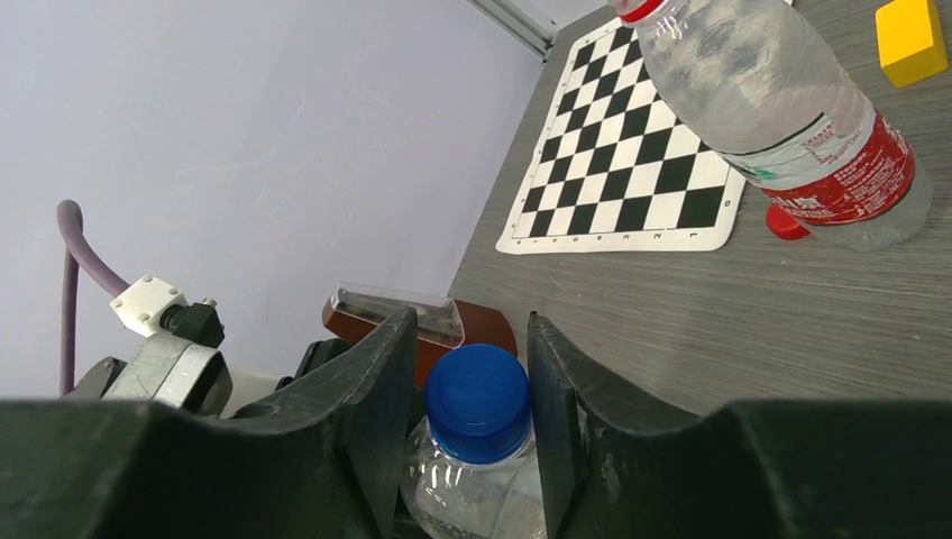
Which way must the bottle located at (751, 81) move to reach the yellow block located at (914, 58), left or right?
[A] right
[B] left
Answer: A
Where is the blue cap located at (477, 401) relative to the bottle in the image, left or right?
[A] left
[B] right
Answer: A
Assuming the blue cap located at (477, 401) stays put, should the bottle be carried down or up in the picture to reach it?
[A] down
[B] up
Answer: A
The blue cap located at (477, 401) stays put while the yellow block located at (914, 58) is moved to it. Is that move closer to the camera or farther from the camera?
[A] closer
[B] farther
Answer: A
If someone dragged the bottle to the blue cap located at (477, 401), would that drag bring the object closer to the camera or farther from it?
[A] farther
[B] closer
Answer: B
